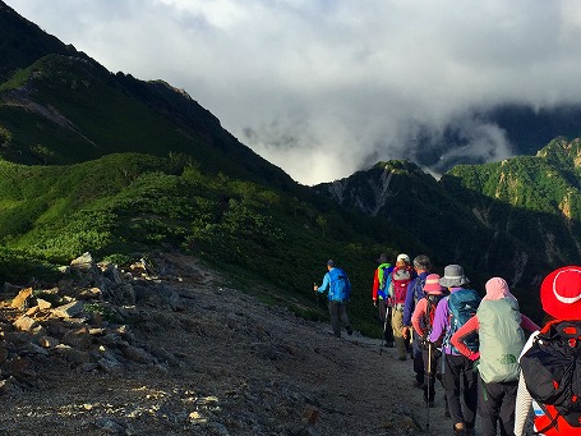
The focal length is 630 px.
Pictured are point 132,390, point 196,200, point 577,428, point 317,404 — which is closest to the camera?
point 577,428

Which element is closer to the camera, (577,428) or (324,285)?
(577,428)

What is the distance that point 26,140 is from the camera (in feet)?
235

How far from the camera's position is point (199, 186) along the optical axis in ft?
156

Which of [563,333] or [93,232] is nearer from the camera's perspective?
[563,333]

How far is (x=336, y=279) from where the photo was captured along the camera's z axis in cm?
1993

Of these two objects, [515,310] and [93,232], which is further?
[93,232]

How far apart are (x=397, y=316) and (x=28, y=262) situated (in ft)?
31.9

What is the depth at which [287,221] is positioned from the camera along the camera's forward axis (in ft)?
168

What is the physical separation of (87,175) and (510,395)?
4577 centimetres

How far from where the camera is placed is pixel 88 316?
12.8 m

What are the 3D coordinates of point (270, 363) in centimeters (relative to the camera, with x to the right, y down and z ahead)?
(-46, 339, 1454)

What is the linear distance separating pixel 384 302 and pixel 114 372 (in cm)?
1050

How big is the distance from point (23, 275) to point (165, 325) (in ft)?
12.0

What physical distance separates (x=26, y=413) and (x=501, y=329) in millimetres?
6435

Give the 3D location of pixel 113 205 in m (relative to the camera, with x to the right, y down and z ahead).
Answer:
(-9.62, -0.63, 35.29)

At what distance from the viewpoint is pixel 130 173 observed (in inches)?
2005

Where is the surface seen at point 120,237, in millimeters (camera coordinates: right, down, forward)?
(-7203, 867, 27519)

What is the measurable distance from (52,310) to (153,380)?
3163mm

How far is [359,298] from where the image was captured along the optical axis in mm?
37465

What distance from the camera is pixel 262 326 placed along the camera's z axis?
18.3m

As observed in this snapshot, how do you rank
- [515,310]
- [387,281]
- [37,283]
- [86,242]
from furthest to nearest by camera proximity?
[86,242] → [387,281] → [37,283] → [515,310]

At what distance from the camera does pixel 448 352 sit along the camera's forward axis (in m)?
10.0
